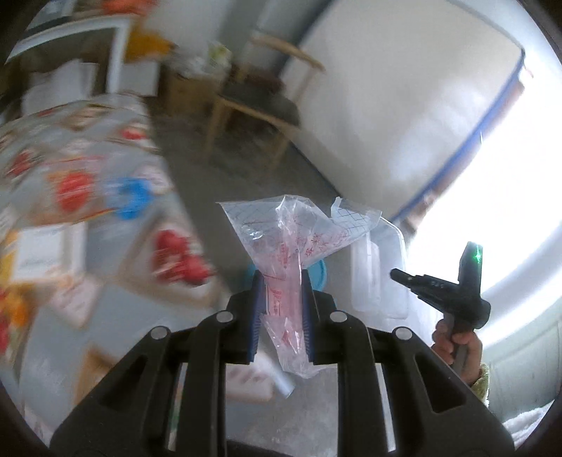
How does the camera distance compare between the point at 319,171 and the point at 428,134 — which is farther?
the point at 319,171

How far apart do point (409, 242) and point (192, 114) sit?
196.4cm

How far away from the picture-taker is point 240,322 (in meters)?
0.077

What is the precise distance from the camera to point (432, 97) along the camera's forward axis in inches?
33.99

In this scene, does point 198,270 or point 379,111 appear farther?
point 379,111

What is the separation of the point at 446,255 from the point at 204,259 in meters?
2.506

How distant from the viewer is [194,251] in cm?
25.0

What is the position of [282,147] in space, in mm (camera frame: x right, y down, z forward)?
(1, -366, 998)

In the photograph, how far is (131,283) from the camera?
0.608 feet

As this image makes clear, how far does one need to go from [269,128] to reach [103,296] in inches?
70.08

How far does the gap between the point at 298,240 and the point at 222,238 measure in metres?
0.752

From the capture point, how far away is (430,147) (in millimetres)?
971

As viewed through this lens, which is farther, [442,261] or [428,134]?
[442,261]

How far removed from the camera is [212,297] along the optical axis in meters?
0.221

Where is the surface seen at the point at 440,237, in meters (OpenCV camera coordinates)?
(1.847, 0.164, 2.022)

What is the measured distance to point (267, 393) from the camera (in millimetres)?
171

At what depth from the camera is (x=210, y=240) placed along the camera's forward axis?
81.5cm

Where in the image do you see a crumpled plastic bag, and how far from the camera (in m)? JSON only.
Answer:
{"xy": [292, 239], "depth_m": 0.141}
